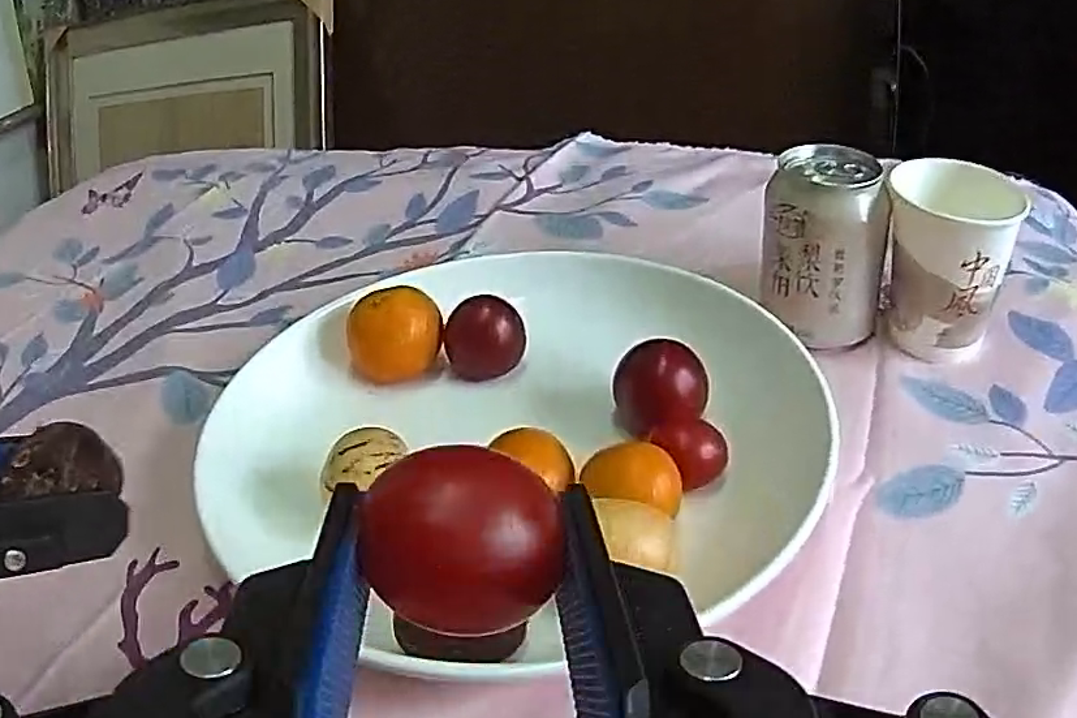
Sorting the image centre and the paper cup at 939,279 by x ascending, which comes first, the object or the centre? Format: JSON
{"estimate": "the centre"}
If the large orange at 396,326 tows the paper cup at 939,279 behind it, which way is the pair heading in the image, right or left? Format: JSON
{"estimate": "left"}
